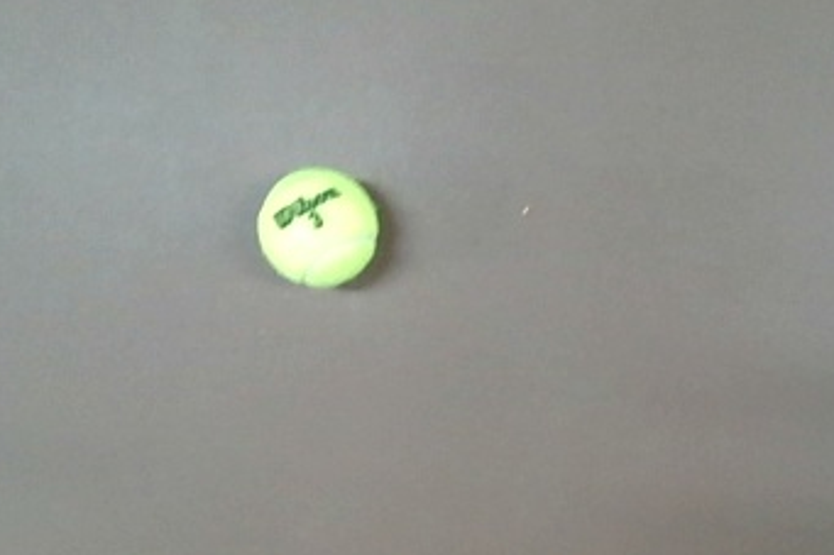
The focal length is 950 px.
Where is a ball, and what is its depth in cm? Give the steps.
Pixel: (316, 216)
Edge pixels: (258, 228), (377, 228)
Size in pixels = 377 - 258 = 119 px
True size ≈ 6.8 cm
Depth = focal length × true size / size in pixels = 950 × 6.8 / 119 = 54.3 cm
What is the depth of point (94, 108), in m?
0.586
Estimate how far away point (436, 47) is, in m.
0.572
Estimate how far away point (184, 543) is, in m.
0.630
